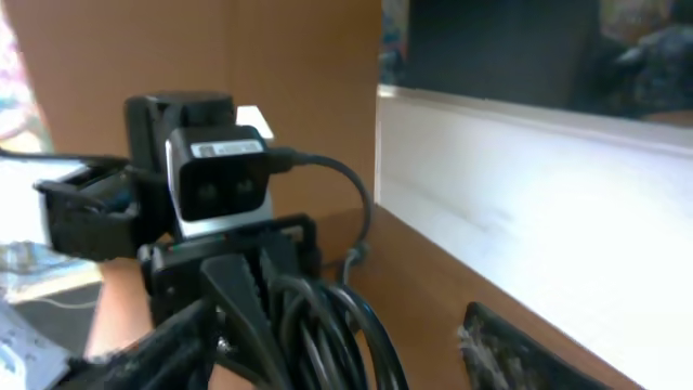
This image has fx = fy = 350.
Tell me the distance from the viewpoint to the spot at <325, 101>. Round it.
I'd say 98 centimeters.
Depth estimate for the spot at <495, 350>, please. Round it.
7 centimeters.
The spot at <508, 373> is how far from the camera? Round it.
Depth: 7 centimeters.
what is distance of the spot at <638, 132> to the camera
Round it.
Roughly 51 centimeters.
So is the spot at <556, 212> further from the camera than 40 centimeters, would you say? Write 1 for yes and 0 for no.
1
I'd like the distance from the camera to the spot at <656, 295>. Round it.
The spot at <656, 295> sits about 51 centimeters away.
What is the distance between the spot at <495, 350> and the spot at <656, 295>, measured point to point? Round it.
About 62 centimeters, straight-line.
